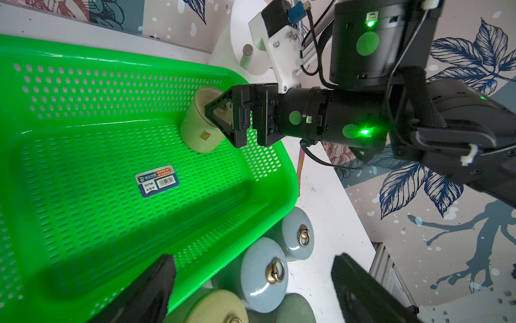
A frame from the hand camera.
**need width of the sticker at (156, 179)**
About 1.4in

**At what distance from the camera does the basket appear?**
About 9.3in

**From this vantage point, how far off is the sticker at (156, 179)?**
About 11.0in

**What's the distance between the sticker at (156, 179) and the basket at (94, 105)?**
About 4.7in

